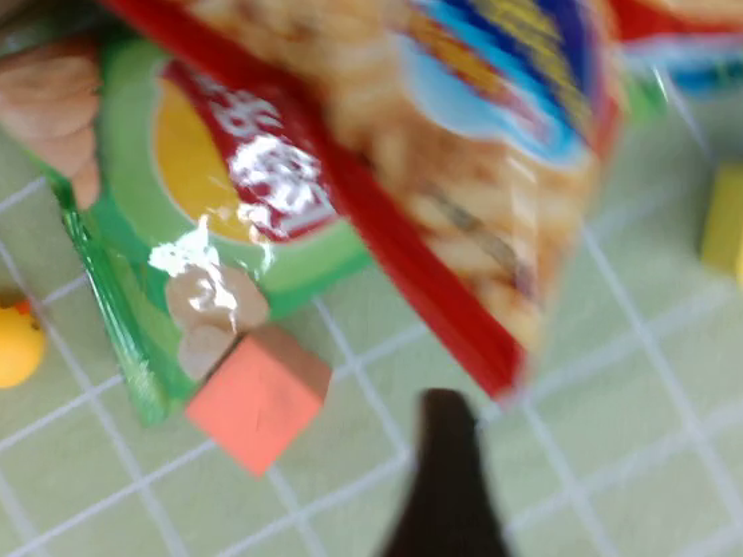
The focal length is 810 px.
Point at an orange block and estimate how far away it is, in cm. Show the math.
Location: (267, 390)
Edges: (220, 446), (302, 348)
Span in pixels = √((302 - 220)² + (446 - 348)²) = 128 px
True span ≈ 4.5 cm
Distance from the camera = focal length · true span / span in pixels = 810 · 4.5 / 128 = 28.5 cm
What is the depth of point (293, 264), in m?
0.245
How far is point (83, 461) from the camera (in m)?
0.316
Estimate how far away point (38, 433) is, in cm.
31.6
